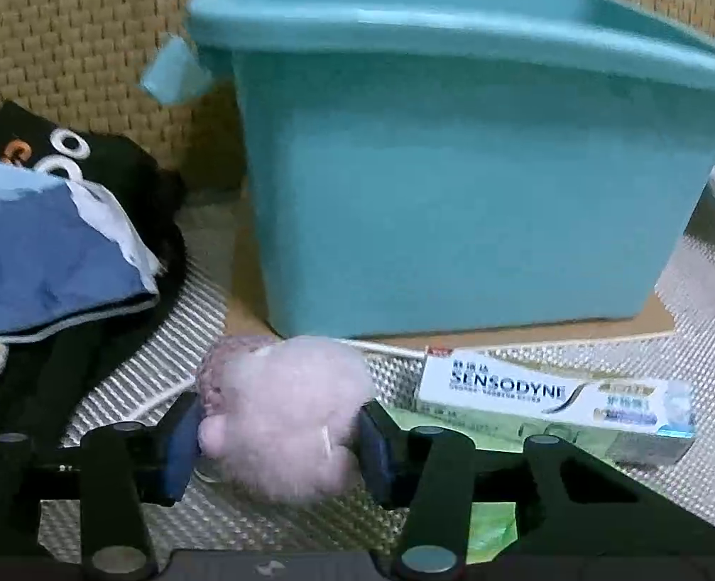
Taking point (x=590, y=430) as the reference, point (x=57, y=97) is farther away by 14.7 centimetres.
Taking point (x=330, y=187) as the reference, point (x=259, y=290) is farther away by 8.8 centimetres.
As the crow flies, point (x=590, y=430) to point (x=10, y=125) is 35.2 centimetres.
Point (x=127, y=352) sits 23.5 centimetres from the camera.
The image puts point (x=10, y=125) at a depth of 26.7 centimetres.
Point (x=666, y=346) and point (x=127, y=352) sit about 28.5 centimetres from each other.
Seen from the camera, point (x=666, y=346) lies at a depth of 26.2 centimetres.
